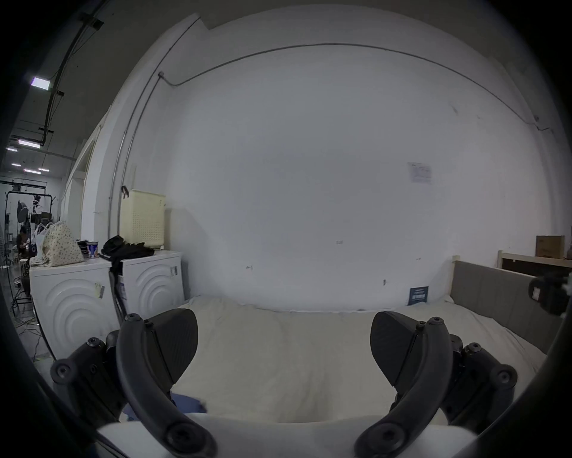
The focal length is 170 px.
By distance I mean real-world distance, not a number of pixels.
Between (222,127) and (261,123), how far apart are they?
38.7cm

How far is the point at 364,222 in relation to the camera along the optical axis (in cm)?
106.7

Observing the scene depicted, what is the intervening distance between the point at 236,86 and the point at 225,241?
1.550m

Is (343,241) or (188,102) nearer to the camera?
(343,241)

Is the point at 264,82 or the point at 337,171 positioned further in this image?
the point at 264,82

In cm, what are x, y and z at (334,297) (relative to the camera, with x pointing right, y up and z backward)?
(33.3, -47.0, -108.8)

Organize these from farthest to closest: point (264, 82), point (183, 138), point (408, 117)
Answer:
point (183, 138) > point (264, 82) > point (408, 117)

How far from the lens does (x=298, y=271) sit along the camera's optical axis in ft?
3.759

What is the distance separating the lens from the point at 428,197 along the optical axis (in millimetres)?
965

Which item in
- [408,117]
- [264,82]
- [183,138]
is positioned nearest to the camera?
[408,117]

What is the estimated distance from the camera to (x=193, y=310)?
909 mm

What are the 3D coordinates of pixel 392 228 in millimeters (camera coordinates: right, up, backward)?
(732, 9, -1026)

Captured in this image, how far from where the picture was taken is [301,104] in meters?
1.151

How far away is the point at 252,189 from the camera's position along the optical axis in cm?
122.4

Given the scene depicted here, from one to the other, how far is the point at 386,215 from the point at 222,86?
6.628ft

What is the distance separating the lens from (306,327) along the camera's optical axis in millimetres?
822

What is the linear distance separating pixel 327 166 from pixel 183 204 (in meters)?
1.285

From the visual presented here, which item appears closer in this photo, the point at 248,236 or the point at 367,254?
the point at 367,254

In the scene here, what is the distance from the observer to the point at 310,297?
1120 mm

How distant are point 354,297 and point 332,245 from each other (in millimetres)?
407

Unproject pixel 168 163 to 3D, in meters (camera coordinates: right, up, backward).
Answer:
(-1.251, 0.701, -1.433)

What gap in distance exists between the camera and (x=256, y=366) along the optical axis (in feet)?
1.641

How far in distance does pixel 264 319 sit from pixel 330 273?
0.526 m
